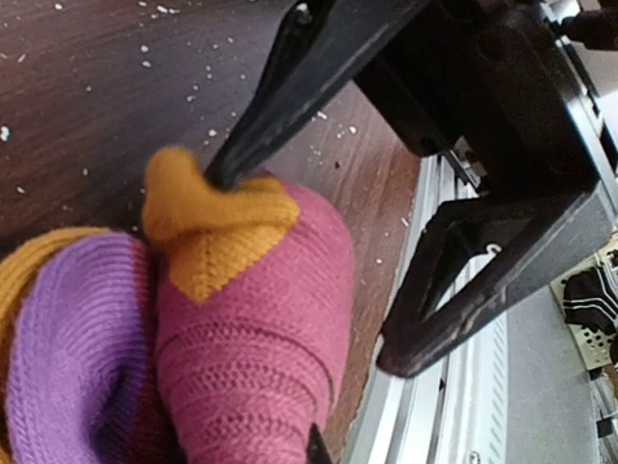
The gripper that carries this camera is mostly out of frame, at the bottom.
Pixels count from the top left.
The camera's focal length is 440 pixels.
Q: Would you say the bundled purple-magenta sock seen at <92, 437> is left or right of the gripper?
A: Left.
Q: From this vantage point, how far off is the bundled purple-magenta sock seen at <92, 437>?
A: 8 centimetres.
